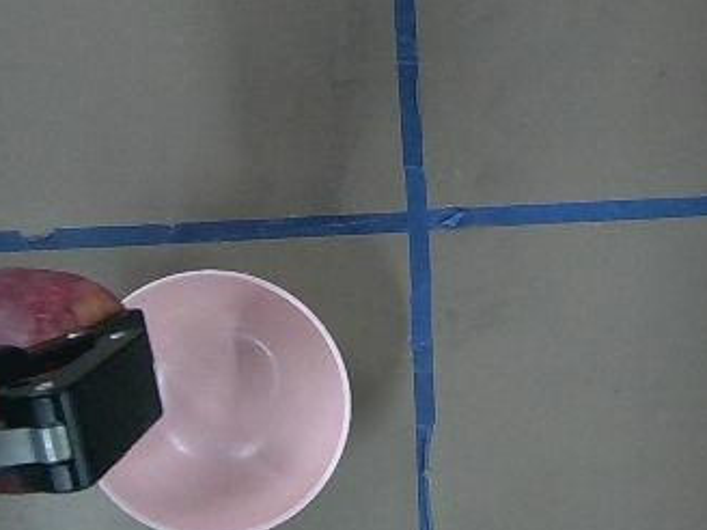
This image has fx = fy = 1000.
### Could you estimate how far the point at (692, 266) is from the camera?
49 centimetres

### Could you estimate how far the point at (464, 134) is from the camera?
49 centimetres

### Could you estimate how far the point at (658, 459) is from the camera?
50 centimetres

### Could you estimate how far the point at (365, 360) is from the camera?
50 centimetres

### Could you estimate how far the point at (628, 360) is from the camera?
49 centimetres

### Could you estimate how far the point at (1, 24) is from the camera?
48 centimetres

